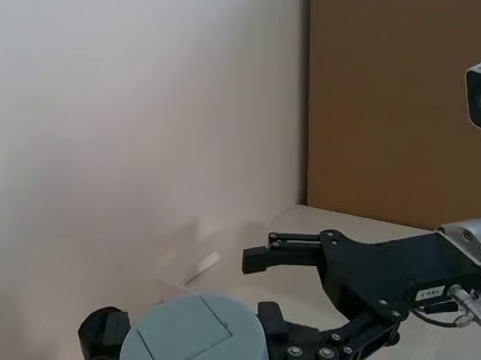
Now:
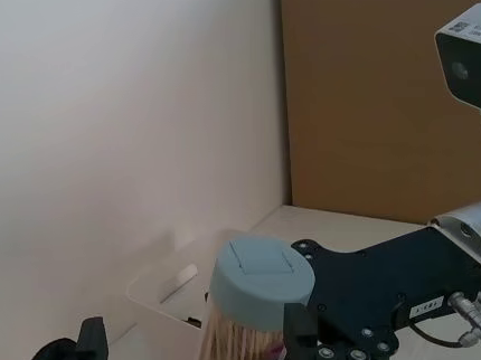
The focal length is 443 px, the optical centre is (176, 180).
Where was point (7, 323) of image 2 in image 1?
[48, 293]
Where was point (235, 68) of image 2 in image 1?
[263, 70]
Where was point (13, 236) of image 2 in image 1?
[59, 213]
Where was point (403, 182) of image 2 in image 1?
[415, 188]
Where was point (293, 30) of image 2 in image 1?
[320, 37]
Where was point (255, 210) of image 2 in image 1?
[272, 207]
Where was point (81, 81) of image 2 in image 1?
[127, 74]
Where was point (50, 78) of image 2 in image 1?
[101, 70]
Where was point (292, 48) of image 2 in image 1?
[317, 54]
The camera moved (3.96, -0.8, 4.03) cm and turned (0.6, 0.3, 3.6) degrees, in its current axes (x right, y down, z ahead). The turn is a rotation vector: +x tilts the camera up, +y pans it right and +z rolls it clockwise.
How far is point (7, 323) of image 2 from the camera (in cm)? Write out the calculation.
Same point in image 1: (48, 293)
Lens distortion: small
Without the rotation = (48, 293) rotated by (-0.6, -0.3, -3.6) degrees = (53, 306)
Parallax in x = 53 - 7 = 46 px
Pixels from centre = 53 - 176 = -123 px
Depth = (focal length * move right - pixels from centre * move ahead) / parallax = (443 * 3.96 - (-123) * 4.03) / 46 = (1754.28 - (-495.69)) / 46 = 2249.97 / 46 = 48.9 cm
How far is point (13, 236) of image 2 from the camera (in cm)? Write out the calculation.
Same point in image 1: (59, 213)
Lens distortion: small
Without the rotation = (59, 213) rotated by (-0.6, -0.3, -3.6) degrees = (59, 225)
Parallax in x = 59 - 13 = 46 px
Pixels from centre = 59 - 176 = -117 px
Depth = (focal length * move right - pixels from centre * move ahead) / parallax = (443 * 3.96 - (-117) * 4.03) / 46 = (1754.28 - (-471.51)) / 46 = 2225.79 / 46 = 48.4 cm
